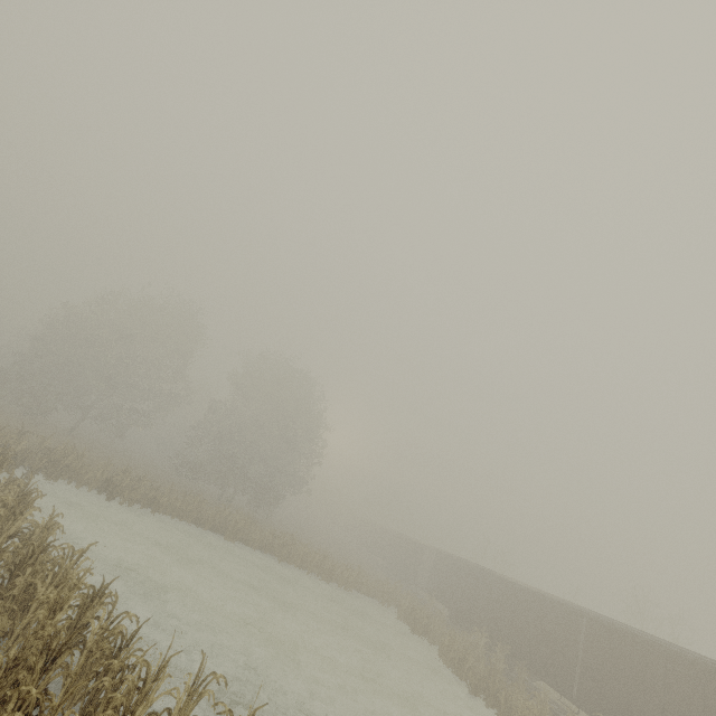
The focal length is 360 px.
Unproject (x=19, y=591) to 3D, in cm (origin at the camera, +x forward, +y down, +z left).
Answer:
(757, 494, 716)

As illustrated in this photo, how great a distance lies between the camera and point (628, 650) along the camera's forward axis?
14.8 metres

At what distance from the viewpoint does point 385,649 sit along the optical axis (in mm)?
19594

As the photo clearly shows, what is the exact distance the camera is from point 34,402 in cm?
3253

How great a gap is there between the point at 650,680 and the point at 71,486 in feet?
96.2

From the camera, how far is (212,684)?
368 inches

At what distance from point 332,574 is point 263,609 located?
10.9 meters

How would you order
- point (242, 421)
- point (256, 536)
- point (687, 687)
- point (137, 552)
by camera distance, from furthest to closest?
point (242, 421), point (256, 536), point (137, 552), point (687, 687)

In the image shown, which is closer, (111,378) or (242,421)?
(111,378)

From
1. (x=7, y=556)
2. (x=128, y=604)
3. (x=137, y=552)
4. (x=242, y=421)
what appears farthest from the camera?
(x=242, y=421)

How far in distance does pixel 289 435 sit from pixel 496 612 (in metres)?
24.6

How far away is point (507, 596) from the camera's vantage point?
74.4 feet

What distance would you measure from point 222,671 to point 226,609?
5340 mm

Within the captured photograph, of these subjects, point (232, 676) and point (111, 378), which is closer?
point (232, 676)

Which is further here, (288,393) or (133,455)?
(133,455)

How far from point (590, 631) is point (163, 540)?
2208 cm

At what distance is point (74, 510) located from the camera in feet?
58.1
